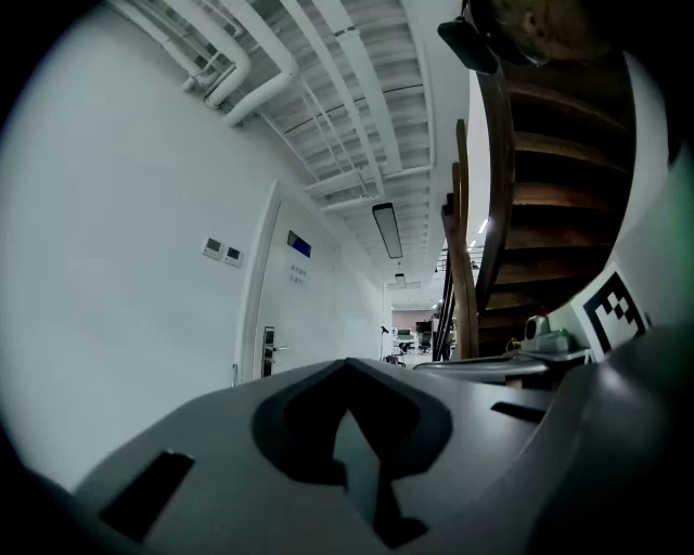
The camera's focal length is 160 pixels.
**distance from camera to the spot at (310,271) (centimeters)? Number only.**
136.4

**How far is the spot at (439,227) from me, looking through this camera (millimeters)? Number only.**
1961

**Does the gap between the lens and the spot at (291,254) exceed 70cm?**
Yes.

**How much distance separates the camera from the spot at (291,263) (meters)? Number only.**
1.139

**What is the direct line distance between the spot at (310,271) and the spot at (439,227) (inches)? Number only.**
69.5

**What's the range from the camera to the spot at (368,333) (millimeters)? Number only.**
2903

